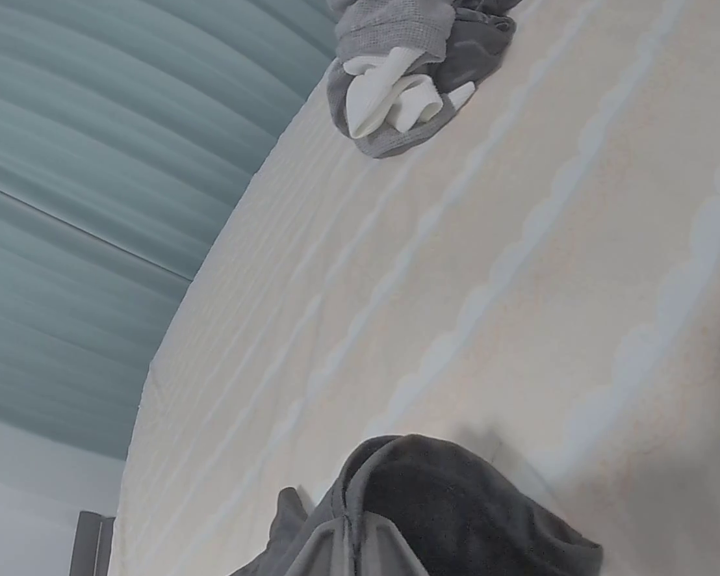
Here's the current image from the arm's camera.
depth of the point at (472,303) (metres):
0.17
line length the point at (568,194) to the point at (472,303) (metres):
0.07
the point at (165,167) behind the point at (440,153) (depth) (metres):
1.04
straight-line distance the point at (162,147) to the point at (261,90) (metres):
0.47
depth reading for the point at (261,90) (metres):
1.29
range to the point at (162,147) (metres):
1.26
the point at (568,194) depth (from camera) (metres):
0.15
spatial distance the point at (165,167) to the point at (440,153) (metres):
1.43
